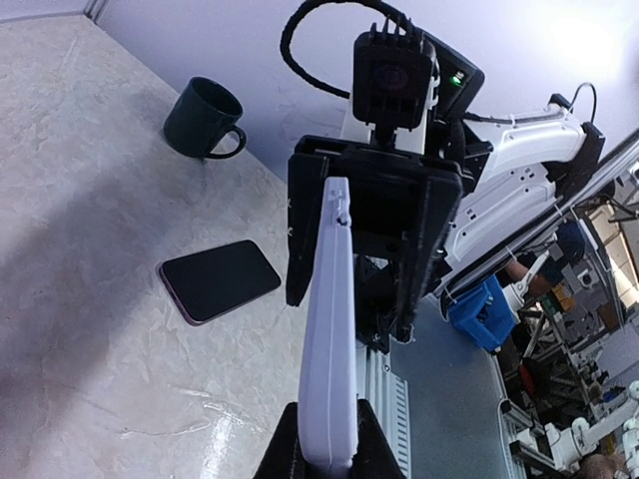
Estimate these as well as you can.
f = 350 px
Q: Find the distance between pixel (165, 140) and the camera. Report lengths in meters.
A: 0.446 m from the camera.
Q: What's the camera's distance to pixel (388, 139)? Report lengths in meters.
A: About 0.190 m from the camera.
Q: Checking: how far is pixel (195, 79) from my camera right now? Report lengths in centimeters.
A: About 42.9 cm from the camera.
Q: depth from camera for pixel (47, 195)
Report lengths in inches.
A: It's about 10.2 in away.
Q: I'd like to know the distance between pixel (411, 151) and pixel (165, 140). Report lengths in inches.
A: ~14.8 in
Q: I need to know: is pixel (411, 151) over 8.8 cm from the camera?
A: yep
